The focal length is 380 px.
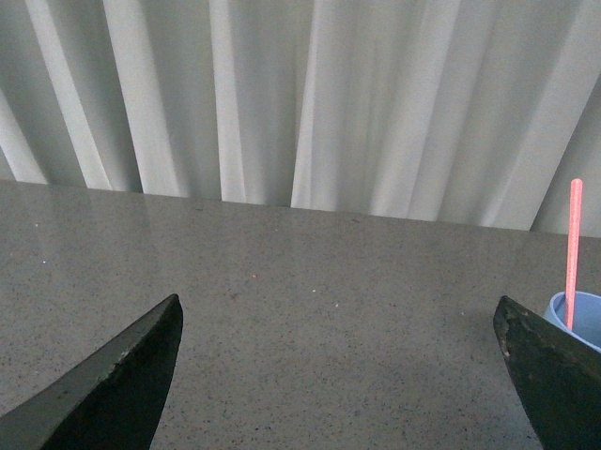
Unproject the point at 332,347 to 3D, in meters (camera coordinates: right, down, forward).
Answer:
(0.036, 0.131, 0.419)

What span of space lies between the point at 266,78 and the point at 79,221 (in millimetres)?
397

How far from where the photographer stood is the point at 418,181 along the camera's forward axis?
2.068ft

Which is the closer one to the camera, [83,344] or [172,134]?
[83,344]

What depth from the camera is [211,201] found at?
2.349 ft

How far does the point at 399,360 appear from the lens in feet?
1.331

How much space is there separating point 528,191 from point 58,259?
736 mm

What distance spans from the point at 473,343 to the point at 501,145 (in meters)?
0.335

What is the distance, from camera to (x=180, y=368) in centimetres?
38.9

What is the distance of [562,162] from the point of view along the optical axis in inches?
23.49

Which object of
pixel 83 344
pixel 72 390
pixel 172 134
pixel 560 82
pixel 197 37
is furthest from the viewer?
pixel 172 134

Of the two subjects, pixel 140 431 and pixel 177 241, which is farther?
pixel 177 241

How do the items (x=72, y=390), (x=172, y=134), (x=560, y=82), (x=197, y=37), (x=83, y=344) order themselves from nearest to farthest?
(x=72, y=390), (x=83, y=344), (x=560, y=82), (x=197, y=37), (x=172, y=134)

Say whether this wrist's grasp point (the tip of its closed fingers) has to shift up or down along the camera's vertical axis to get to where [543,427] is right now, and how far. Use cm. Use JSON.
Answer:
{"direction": "down", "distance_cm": 2.2}

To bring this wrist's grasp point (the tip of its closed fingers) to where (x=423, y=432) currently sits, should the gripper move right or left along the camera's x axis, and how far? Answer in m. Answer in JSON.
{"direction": "right", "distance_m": 0.103}

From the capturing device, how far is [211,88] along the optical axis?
0.609 m

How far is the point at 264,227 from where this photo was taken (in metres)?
0.637

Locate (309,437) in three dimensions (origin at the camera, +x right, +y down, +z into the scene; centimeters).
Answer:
(0.8, 18.4, 33.1)

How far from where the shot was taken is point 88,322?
0.438 metres

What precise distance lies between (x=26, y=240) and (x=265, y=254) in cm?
37.7

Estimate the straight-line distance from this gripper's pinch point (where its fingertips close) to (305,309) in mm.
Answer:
375

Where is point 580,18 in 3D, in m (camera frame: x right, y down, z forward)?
(0.352, -0.267, 0.467)

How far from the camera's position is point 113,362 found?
7.1 centimetres

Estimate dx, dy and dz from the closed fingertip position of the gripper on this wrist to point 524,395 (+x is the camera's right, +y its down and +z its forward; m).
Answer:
(0.043, 0.017, -0.015)

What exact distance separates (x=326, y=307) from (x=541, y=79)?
1.441 feet

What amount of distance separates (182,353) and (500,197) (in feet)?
1.794

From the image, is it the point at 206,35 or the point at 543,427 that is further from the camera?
the point at 206,35
